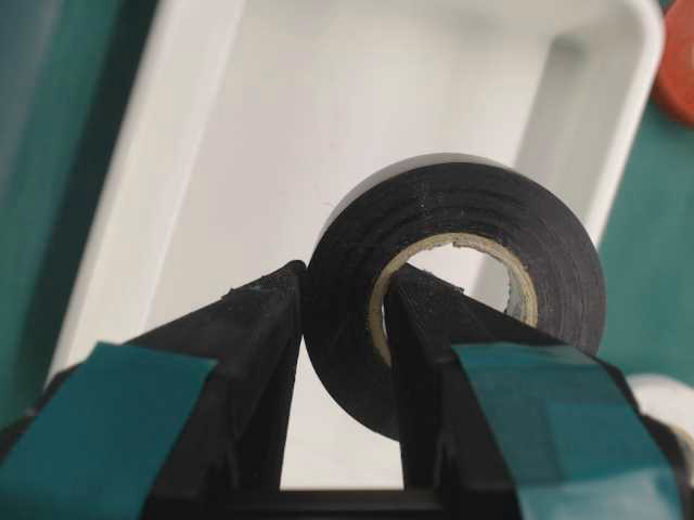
please estimate depth for the point at (631, 29)
approximately 315 mm
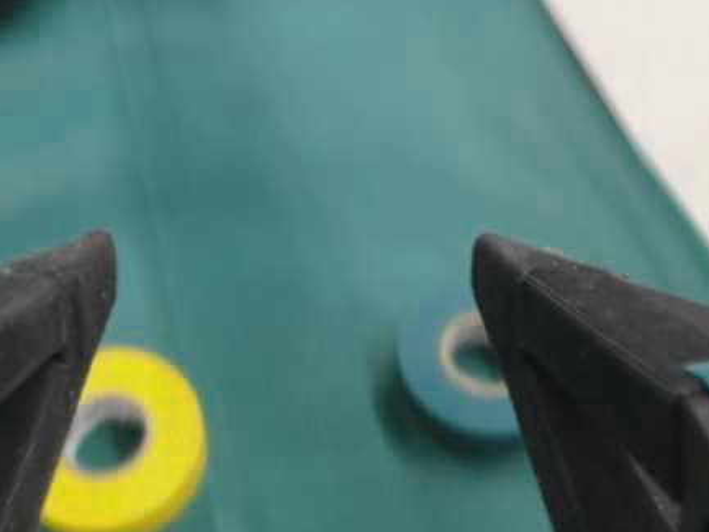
please estimate depth for the point at (18, 290)
approximately 125 mm
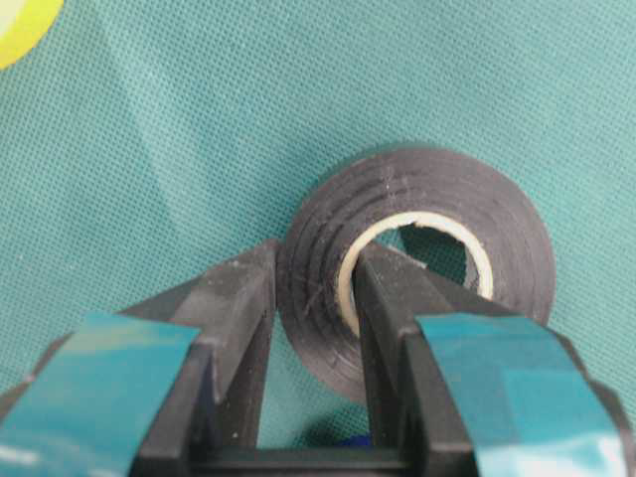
please estimate depth for the point at (56, 226)
approximately 166 mm
